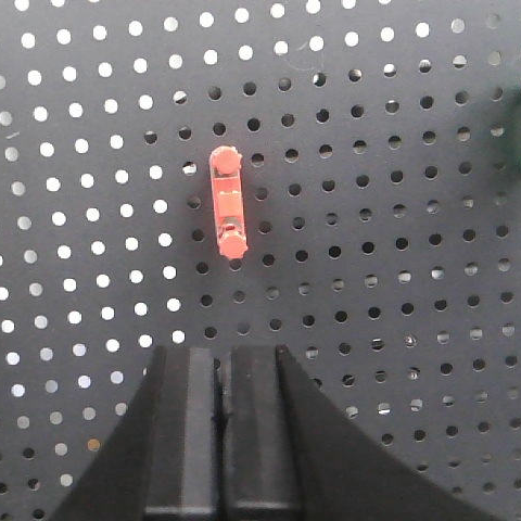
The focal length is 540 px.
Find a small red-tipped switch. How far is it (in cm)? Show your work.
Pixel: (226, 160)
Opposite edges: (224, 146), (231, 258)
Size in pixels = √((231 - 224)² + (258 - 146)²) = 112 px
Physical size ≈ 4.7 cm
Distance = focal length · physical size / size in pixels = 540 · 4.7 / 112 = 22.7 cm
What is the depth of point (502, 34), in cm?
25.4
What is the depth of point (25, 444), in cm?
27.1
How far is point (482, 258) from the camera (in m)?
0.264
